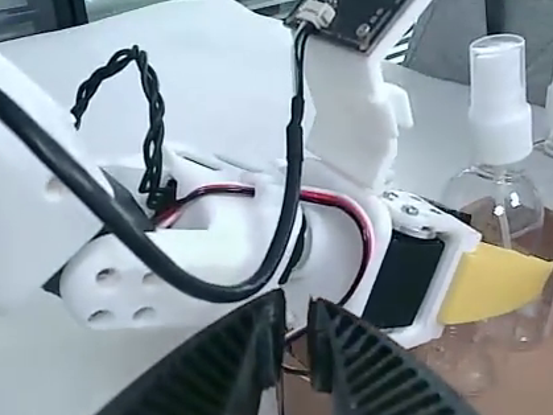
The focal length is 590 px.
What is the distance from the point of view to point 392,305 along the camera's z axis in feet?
0.573

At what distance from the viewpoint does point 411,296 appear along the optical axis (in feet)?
0.572

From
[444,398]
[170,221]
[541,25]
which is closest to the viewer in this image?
[444,398]

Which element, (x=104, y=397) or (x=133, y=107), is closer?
(x=104, y=397)

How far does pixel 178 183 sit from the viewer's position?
16.2 cm

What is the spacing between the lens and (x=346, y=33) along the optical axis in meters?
0.151

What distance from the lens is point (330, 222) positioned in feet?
0.556

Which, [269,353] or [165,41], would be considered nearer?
[269,353]

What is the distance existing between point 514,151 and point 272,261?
0.112 m

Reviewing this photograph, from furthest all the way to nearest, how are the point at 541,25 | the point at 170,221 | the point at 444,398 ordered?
the point at 541,25 > the point at 170,221 > the point at 444,398

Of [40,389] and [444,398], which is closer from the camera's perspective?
[444,398]

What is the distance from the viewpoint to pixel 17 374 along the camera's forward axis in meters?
0.272

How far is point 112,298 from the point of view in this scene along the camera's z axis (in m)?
0.138

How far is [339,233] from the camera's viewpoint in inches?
6.61

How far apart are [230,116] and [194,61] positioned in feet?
0.418

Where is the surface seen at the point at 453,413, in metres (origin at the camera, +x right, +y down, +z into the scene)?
(0.028, 0.033, 0.093)

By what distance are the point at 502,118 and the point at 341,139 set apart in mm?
69

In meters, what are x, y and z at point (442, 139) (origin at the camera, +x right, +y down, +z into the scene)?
(0.129, -0.053, 0.456)

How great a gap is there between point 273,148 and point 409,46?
196 mm

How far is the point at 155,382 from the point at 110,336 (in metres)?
0.198

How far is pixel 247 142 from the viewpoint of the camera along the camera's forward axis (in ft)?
1.476

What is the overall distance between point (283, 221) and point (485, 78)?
10.0cm

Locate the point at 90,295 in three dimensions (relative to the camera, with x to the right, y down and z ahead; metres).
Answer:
(-0.041, 0.020, 0.136)
